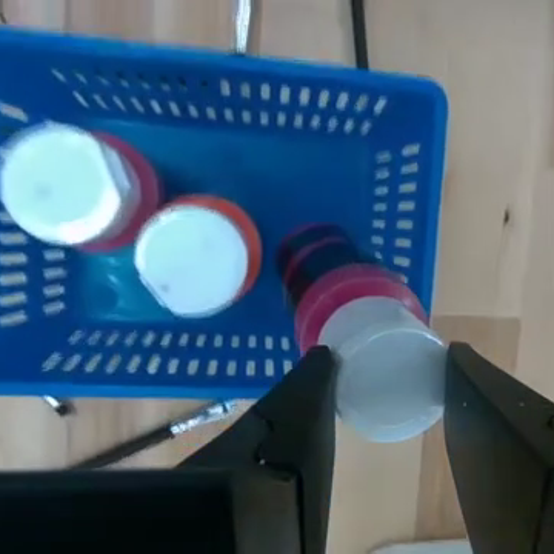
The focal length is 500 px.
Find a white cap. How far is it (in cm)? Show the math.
Position in the image: (68, 182)
Edges: (32, 234), (96, 138)
Apparent size = sqrt((96 - 32)**2 + (234 - 138)**2) = 115 px
Physical size ~ 2.7 cm
Depth = focal length * physical size / apparent size = 500 * 2.7 / 115 = 11.7 cm
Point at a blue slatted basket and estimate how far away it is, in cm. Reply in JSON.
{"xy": [303, 139], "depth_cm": 22.1}
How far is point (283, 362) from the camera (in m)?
0.194
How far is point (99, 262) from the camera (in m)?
0.213
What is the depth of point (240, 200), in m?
0.220
